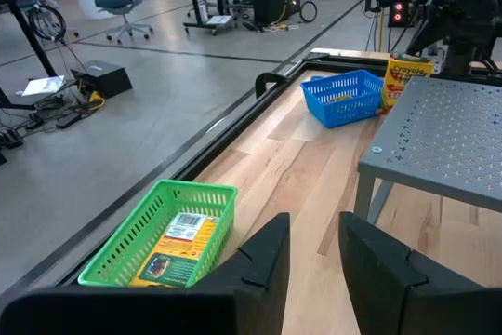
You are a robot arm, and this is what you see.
> Sideways, where's the grey perforated slab compared to the fingertips?
Right 17.3 centimetres
> Please report the distance between the fingertips and the green basket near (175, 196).
About 32.7 centimetres
> Tell me whether the jaws would still fall short of the grey perforated slab once pushed 10 centimetres along their axis.
Yes
